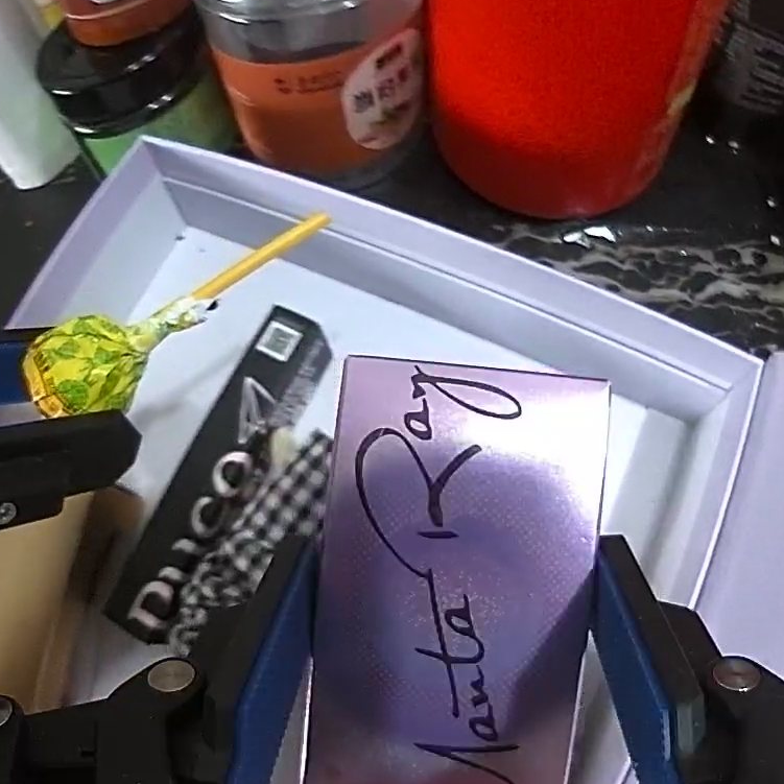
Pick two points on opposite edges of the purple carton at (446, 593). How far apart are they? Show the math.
Physical size ≈ 4.8 cm
Edges: (318, 579), (589, 609)
Size in pixels = √((589 − 318)² + (609 − 579)²) = 273 px
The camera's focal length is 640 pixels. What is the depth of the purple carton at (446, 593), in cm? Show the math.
Distance = focal length × physical size / size in pixels = 640 × 4.8 / 273 = 11.3 cm
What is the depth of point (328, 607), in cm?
10.7
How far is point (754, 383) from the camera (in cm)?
16.6
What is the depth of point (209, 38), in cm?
19.2
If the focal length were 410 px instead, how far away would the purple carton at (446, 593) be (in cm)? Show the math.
Distance = focal length × physical size / size in pixels = 410 × 4.8 / 273 = 7.2 cm
